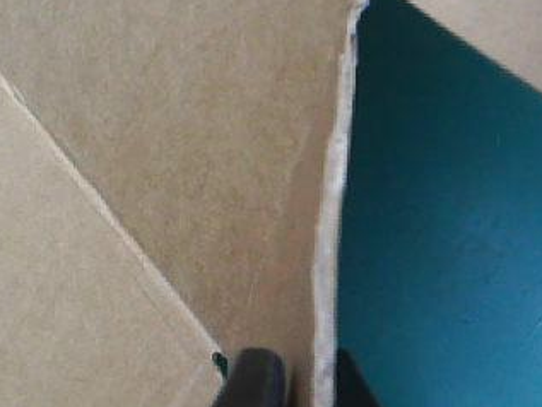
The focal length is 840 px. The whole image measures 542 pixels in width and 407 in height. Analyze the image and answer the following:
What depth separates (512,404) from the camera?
0.291m

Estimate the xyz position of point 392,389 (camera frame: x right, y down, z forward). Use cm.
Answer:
(4.3, 6.6, 30.1)

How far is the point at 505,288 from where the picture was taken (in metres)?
0.295

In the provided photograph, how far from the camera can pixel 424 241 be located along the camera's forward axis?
0.303 metres

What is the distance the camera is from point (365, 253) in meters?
0.308

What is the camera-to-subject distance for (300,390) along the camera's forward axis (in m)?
0.109

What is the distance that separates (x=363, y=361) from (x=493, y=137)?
9.3 cm

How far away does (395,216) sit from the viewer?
0.307 metres

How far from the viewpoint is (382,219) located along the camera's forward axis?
0.308 meters

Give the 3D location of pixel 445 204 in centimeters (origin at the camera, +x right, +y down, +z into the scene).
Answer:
(6.3, 0.0, 30.3)

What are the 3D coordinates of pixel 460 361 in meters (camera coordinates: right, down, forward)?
(0.067, 0.055, 0.296)

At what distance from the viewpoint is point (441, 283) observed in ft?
0.986

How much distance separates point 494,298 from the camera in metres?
0.296
